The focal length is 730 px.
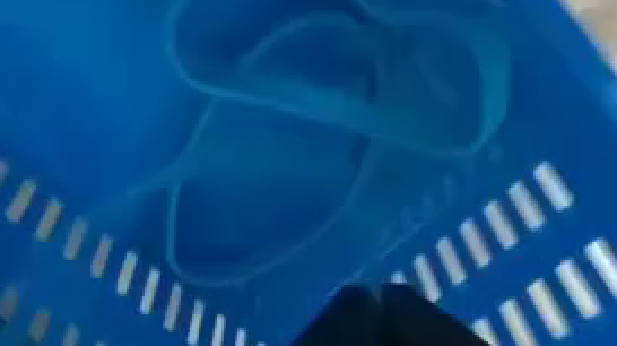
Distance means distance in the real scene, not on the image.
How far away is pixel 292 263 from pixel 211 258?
0.020 metres

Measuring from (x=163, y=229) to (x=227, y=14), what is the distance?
0.183 feet

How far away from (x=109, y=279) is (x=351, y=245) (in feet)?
0.192

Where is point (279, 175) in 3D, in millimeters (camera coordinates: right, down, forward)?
(-7, 1, 171)

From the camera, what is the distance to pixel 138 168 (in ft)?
0.546

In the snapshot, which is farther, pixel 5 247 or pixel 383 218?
pixel 383 218

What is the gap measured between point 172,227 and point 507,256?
0.077m

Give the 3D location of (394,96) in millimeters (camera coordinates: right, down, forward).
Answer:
(19, -17, 162)

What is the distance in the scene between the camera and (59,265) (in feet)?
0.531

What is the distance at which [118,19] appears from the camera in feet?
0.486

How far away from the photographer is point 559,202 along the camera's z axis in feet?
0.485

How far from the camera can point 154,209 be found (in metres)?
0.173

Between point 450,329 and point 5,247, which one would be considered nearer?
point 450,329

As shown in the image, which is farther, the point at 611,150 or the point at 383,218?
the point at 383,218

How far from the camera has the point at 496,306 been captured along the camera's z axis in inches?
5.97

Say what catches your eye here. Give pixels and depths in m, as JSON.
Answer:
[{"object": "blue tray", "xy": [150, 114], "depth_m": 0.160}]

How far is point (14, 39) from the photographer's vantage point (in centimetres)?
14.8

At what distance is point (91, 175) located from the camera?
0.545 feet
